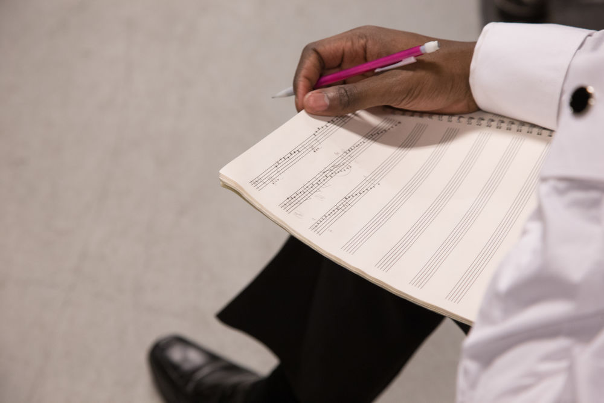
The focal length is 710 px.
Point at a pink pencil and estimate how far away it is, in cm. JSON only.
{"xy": [371, 66], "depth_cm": 60.4}
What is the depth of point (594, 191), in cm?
46.7
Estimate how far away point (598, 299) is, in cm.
43.8
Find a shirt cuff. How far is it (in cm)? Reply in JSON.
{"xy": [523, 69], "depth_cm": 57.5}
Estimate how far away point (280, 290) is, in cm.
71.9
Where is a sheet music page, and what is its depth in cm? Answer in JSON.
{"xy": [401, 195], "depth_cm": 55.9}
